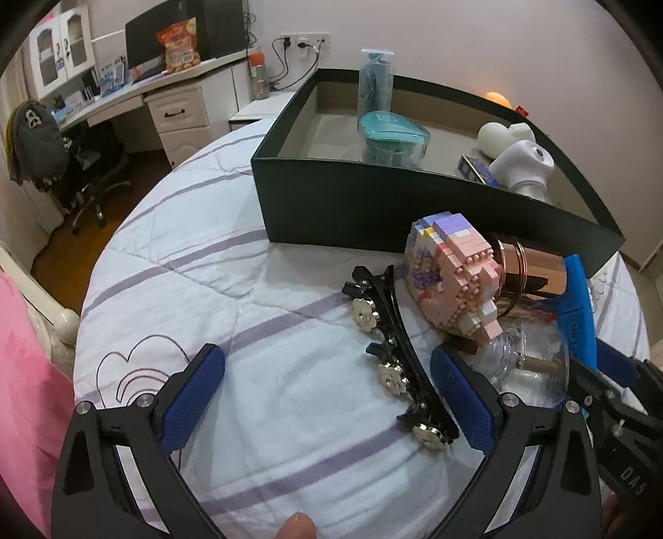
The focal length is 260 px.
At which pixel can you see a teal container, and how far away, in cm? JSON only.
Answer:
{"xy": [392, 132], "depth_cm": 16.3}

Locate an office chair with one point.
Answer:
(87, 165)

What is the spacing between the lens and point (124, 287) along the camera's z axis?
0.396ft

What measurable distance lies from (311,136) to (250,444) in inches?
9.48

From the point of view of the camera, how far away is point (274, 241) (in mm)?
144

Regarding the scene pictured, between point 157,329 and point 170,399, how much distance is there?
5.7 centimetres

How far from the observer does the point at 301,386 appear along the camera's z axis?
0.099 metres

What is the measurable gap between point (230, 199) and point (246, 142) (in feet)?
0.295

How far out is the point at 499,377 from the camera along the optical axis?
3.64 inches

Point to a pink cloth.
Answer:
[24,372]

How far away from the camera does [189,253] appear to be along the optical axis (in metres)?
0.136

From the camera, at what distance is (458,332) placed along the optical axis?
99 millimetres

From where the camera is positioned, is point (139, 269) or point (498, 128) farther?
point (498, 128)

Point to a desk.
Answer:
[146,86]

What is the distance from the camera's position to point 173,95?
676mm

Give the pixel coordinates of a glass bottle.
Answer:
(526, 372)

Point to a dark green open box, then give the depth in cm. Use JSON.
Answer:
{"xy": [331, 203], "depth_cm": 11.7}

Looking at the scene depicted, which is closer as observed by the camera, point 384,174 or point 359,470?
point 359,470

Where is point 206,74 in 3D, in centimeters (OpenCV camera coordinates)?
(-44.7, -74.5, 66.6)

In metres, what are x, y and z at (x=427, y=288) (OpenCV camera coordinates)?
(0.046, 0.007, 0.108)

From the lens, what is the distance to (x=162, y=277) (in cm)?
12.6

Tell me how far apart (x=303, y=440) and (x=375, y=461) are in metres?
0.030
